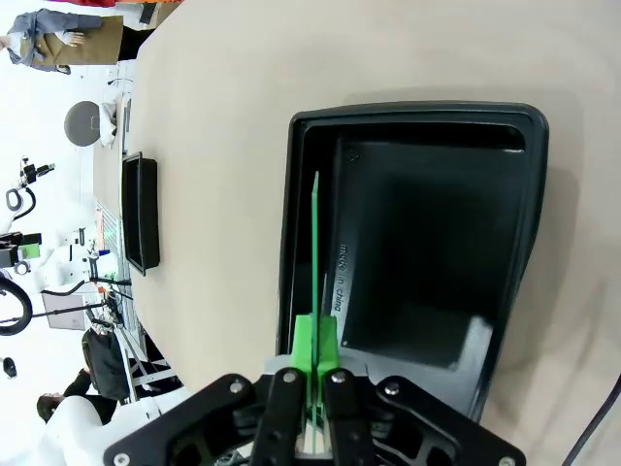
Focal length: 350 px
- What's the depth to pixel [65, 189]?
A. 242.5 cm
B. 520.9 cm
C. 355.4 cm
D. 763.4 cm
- A. 242.5 cm
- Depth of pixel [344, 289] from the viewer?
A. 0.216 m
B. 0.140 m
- A. 0.216 m
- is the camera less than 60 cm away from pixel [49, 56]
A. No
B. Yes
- A. No
